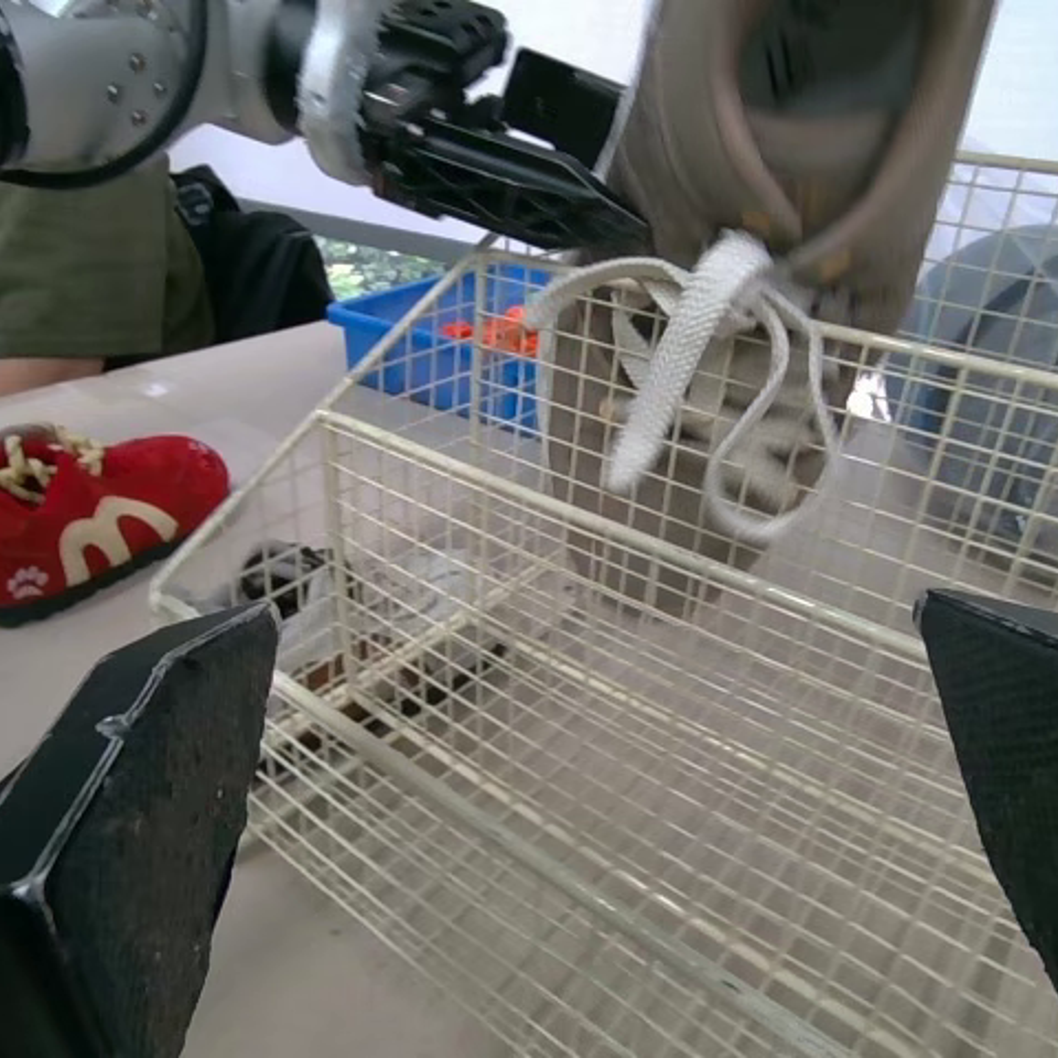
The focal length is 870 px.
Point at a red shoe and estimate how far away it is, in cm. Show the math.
Location: (60, 516)
Endpoints: (35, 425), (113, 581)
Size in pixels = √((113 − 35)² + (581 − 425)²) = 174 px
Real size ≈ 8.2 cm
Distance = focal length × real size ÷ size in pixels = 870 × 8.2 ÷ 174 = 41.0 cm
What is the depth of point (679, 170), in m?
0.222
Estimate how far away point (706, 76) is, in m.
0.205
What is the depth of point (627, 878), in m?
0.279
